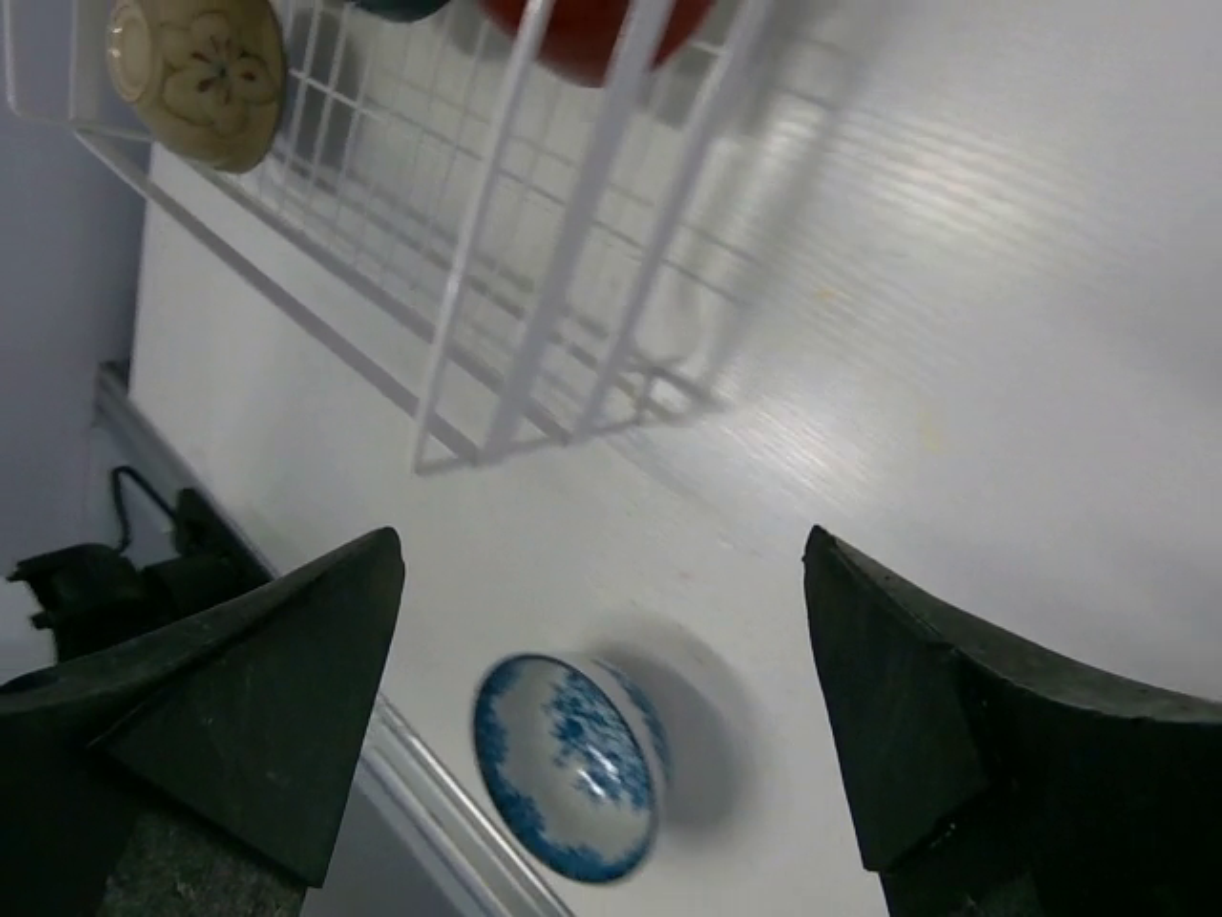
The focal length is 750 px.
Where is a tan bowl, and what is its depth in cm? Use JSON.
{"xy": [197, 65], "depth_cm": 40.4}
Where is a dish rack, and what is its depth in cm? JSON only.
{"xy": [506, 209], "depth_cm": 40.8}
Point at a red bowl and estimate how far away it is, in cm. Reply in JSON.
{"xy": [596, 33], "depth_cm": 27.0}
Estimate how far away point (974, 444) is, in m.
0.286
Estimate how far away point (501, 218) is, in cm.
41.1
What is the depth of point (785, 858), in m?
0.365
